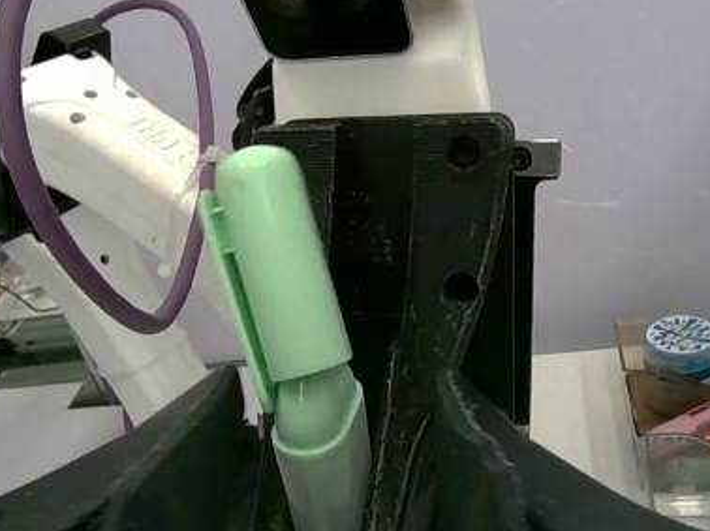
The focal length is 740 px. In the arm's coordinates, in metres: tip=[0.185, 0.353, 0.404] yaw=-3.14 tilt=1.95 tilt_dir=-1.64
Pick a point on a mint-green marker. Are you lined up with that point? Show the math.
Mint-green marker: pixel (258, 218)
Where the gripper would land if lowered vertically: (337, 385)
Offset right in the picture ≈ -0.004 m
Offset up in the picture ≈ -0.012 m (measured in the arm's xy plane; from this camera angle, the point appears above the landing spot)
Picture right, in the arm's axes = (cos(yaw), sin(yaw)) = (cos(-3.14), sin(-3.14)) = (-1.000, -0.002)
Picture up, in the arm's axes = (-sin(yaw), cos(yaw)) = (0.002, -1.000)
Move = offset right · picture right + offset up · picture up = -0.004 · (-1.000, -0.002) + (-0.012) · (0.002, -1.000) = (0.004, 0.012) m
New position = tip + move = (0.185, 0.353) + (0.004, 0.012) = (0.189, 0.365) m
Length of the move = √(0.004² + 0.012²) = 0.013 m
Lined up (within 0.02 m)? 0.013 < 0.02, so yes
